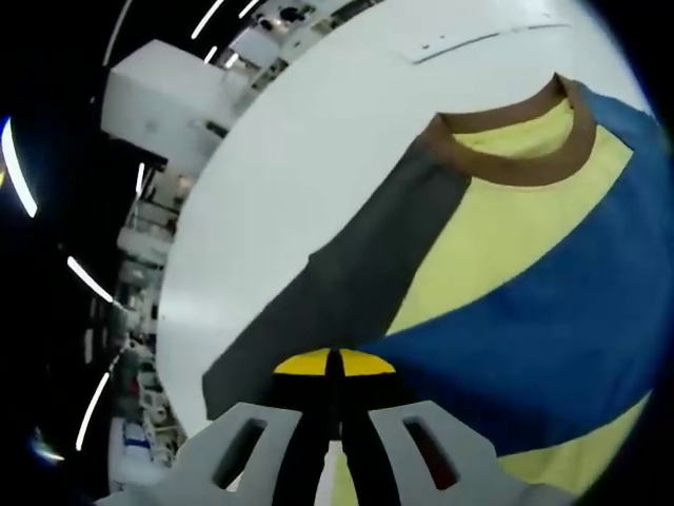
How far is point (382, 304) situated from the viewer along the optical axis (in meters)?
0.132

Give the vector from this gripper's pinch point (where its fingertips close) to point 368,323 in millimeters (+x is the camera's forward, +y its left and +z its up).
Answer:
(6, -10, 12)

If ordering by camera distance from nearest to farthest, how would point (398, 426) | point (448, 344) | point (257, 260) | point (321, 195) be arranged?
point (398, 426)
point (448, 344)
point (321, 195)
point (257, 260)

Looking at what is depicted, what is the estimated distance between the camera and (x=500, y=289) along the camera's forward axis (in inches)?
3.43

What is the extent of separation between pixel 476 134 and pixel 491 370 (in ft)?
0.454

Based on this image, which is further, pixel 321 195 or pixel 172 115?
pixel 172 115

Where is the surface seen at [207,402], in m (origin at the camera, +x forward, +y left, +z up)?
(0.275, 0.216, -0.256)

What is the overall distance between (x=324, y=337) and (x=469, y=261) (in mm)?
109

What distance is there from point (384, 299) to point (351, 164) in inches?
4.96

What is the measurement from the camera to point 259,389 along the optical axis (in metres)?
0.190

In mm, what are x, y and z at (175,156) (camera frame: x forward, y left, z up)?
(2202, 2088, 1268)

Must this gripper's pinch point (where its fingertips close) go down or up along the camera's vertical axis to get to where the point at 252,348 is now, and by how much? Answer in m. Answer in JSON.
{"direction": "down", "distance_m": 0.049}

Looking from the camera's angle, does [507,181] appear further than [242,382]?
No

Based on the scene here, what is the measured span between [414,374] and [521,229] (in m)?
0.095

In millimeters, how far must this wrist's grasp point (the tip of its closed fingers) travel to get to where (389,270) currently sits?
51

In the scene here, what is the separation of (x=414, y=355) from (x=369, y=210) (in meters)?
0.103

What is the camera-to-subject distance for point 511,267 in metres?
0.086

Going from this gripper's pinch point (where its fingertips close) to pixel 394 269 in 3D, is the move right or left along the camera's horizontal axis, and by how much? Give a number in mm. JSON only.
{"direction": "right", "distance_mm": 25}

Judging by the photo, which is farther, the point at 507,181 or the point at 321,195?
the point at 321,195

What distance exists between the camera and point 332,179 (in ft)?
0.674

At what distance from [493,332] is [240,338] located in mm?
255

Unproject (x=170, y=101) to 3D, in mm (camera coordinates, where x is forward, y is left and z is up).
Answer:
(1517, 1794, 1655)

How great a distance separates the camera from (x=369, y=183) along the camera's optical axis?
0.562 ft

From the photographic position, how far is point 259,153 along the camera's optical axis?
0.395 m

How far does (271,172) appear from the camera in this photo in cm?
31.5

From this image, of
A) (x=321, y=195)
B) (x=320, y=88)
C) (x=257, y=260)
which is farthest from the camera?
(x=320, y=88)

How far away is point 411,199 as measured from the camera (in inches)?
5.37
